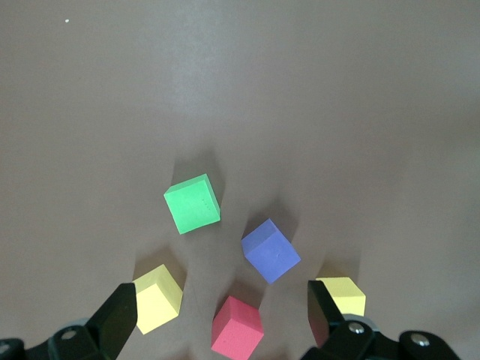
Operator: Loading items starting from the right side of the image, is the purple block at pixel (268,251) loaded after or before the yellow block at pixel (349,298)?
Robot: after
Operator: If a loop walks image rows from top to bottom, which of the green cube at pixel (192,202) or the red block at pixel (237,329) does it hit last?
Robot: the red block
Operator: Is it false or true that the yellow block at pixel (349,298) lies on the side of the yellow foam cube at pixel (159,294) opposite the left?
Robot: true
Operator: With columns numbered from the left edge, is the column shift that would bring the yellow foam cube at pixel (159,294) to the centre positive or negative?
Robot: positive
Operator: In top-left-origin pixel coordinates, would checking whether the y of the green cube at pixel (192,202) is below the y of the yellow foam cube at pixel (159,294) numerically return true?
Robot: yes
